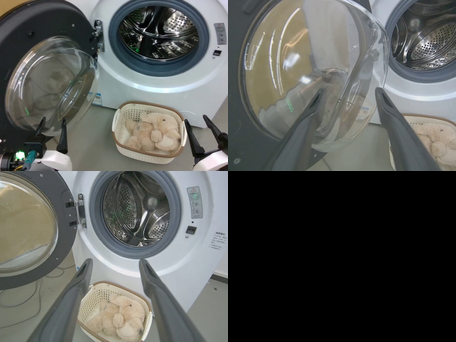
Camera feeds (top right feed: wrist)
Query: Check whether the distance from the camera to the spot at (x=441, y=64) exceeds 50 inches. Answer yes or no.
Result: no
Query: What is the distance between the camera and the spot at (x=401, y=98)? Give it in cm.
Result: 52.8 centimeters
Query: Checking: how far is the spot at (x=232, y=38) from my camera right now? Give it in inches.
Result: 5.4 inches
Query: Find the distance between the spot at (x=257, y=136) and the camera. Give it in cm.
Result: 18.6 centimeters
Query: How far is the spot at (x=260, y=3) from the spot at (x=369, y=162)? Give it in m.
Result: 0.644 meters
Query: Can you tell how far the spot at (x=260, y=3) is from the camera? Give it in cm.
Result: 14.7 centimeters
